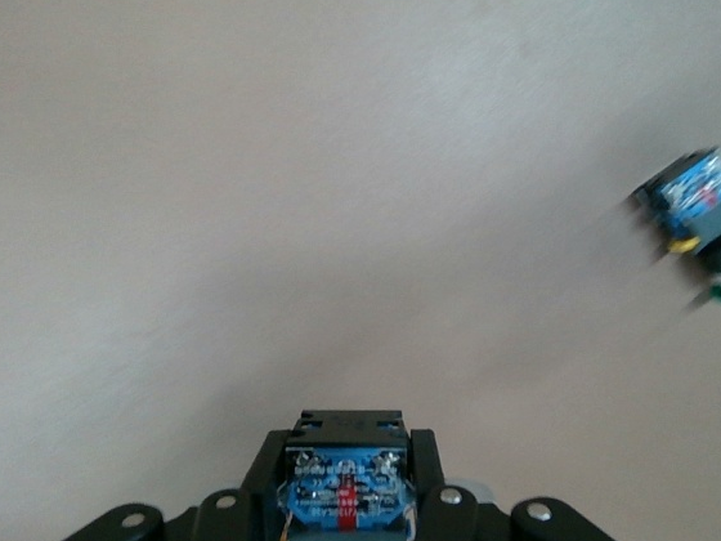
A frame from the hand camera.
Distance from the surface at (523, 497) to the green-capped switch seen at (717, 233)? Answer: ~184 mm.
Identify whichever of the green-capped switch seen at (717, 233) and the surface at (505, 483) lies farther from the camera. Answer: The surface at (505, 483).
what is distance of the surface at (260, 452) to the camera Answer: ~145 mm.
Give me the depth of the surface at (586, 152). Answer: ~267 mm.
